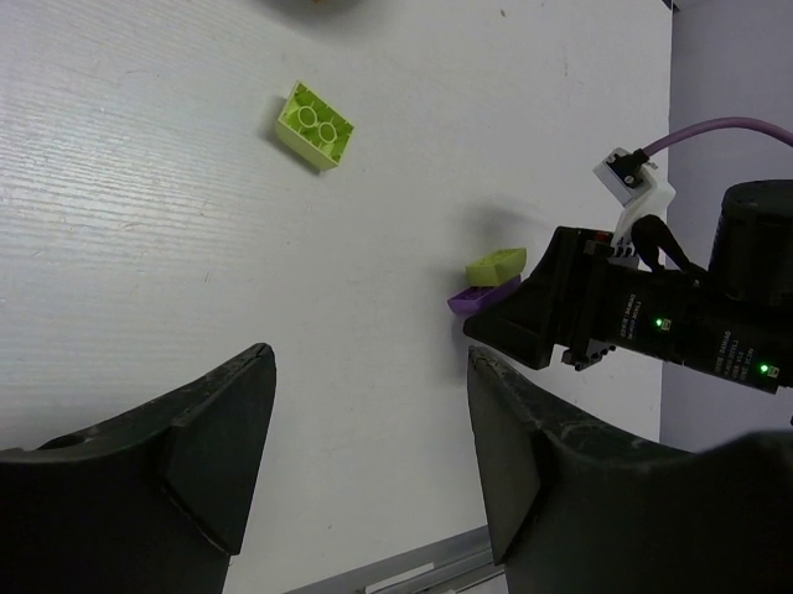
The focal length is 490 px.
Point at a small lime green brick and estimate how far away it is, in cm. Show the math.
Pixel: (310, 126)
Opposite edges: (285, 106), (342, 153)
Size in pixels = √((342 - 285)² + (153 - 106)²) = 74 px
Real size ≈ 4.5 cm
Distance from the camera = focal length × real size / size in pixels = 490 × 4.5 / 74 = 29.8 cm
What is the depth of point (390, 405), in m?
0.373
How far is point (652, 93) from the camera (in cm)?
66.1
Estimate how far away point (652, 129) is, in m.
0.659
